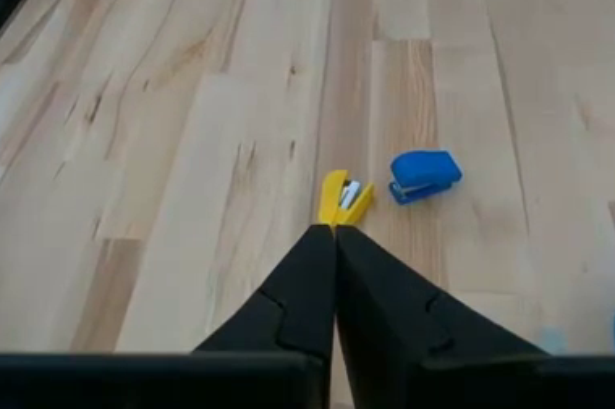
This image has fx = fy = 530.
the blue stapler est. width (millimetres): 26
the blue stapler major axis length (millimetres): 39
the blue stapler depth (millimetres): 296
